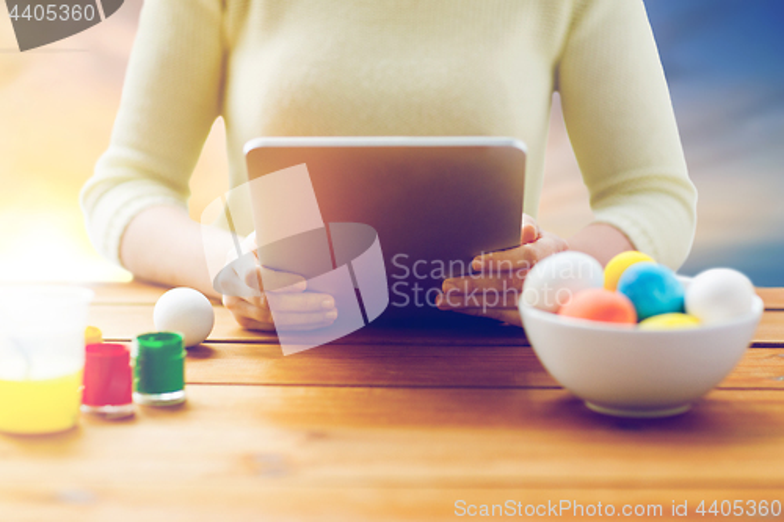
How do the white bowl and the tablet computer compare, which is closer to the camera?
The white bowl.
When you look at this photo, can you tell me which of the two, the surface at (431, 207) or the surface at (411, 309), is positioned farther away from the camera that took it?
The surface at (411, 309).
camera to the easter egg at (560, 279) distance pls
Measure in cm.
Around 64.8 cm.
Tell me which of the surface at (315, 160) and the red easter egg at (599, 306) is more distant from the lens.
The surface at (315, 160).
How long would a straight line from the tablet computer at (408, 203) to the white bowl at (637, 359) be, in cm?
Around 24.3 cm.
